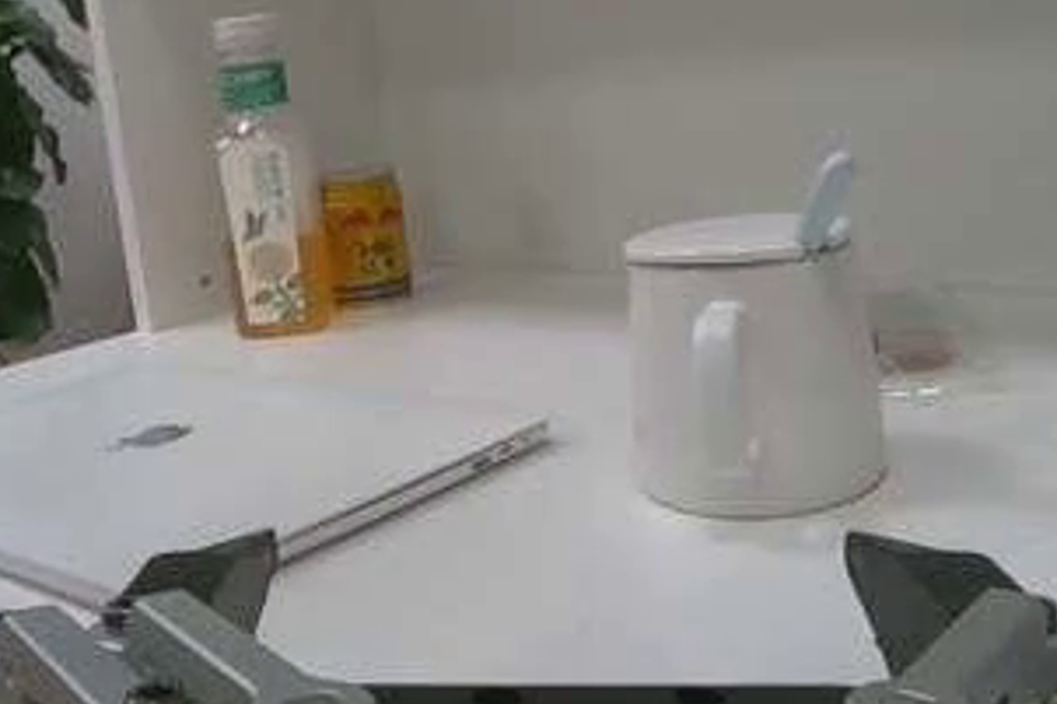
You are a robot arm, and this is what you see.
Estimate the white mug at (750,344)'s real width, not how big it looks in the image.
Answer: It measures about 8.3 centimeters.
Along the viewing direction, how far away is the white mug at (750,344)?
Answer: That's 45.5 centimeters.
